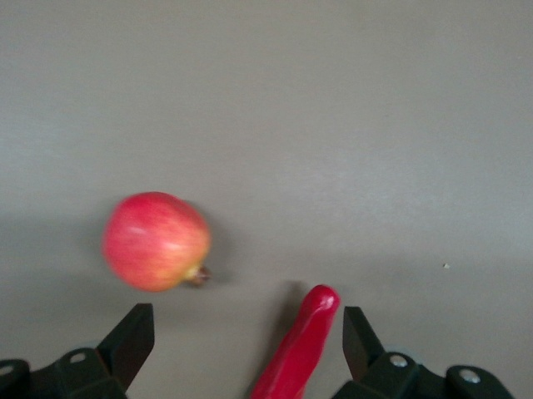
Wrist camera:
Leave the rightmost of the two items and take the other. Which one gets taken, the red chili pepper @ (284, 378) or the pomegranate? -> the pomegranate
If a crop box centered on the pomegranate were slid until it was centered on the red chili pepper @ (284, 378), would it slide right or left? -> right
